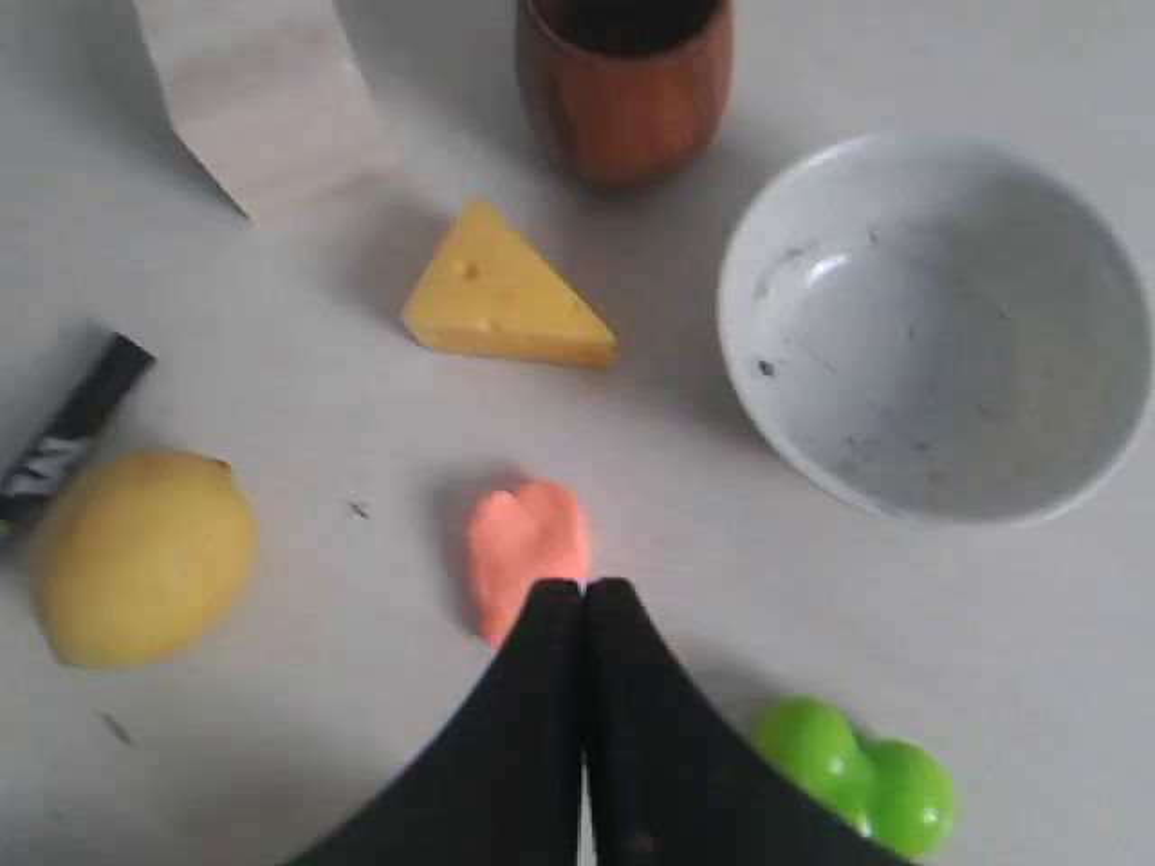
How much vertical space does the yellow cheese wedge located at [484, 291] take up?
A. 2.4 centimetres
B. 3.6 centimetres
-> B.
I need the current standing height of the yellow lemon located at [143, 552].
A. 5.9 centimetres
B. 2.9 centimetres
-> A.
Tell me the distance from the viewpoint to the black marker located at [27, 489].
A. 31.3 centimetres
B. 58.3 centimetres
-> A.
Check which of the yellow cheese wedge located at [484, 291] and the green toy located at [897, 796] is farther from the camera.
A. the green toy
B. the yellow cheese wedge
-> B.
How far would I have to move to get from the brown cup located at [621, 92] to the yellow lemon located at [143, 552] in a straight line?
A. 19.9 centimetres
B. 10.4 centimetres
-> A.
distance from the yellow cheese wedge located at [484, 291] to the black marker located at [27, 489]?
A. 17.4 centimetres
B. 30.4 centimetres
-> A.
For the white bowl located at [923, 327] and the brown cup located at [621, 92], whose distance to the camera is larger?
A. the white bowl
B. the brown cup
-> A.
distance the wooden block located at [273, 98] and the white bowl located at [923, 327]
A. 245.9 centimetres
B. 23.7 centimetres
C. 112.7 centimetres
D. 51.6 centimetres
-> B.
